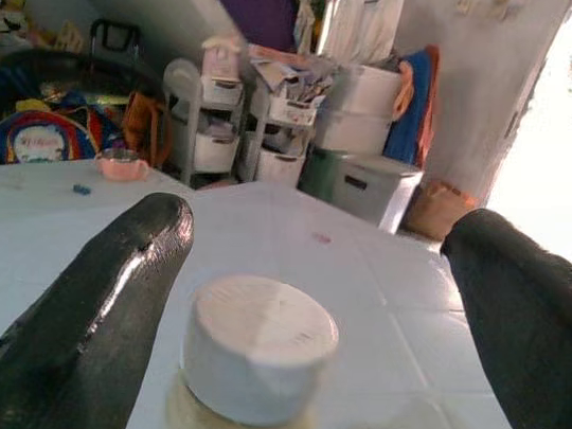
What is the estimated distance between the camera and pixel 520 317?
7.5 cm

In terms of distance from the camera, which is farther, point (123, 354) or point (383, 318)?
point (383, 318)

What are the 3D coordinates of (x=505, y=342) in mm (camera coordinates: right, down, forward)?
(40, 23, 79)

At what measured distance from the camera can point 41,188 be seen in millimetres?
1048

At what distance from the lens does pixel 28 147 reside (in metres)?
1.342

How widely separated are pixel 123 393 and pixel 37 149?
150.8cm

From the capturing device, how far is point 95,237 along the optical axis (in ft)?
0.258

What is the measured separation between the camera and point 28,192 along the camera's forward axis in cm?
101.1

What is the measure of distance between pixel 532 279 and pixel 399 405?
25.7cm

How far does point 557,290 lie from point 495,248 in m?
0.017

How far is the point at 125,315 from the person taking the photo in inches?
2.66

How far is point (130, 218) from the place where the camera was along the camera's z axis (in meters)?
0.085

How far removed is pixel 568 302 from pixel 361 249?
0.511 meters

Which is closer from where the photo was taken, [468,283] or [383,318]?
[468,283]

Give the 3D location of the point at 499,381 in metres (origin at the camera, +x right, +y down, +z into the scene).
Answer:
(0.041, 0.032, 0.083)

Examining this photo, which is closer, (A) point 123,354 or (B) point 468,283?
(A) point 123,354

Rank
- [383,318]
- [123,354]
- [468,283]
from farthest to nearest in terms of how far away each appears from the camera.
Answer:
[383,318] > [468,283] > [123,354]

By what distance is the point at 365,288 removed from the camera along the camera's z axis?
460 mm

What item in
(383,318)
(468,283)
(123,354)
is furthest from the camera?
(383,318)

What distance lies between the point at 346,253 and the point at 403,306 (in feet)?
0.395

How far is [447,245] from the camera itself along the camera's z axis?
0.106m

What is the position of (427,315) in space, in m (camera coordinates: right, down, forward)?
(0.142, 0.101, 0.436)
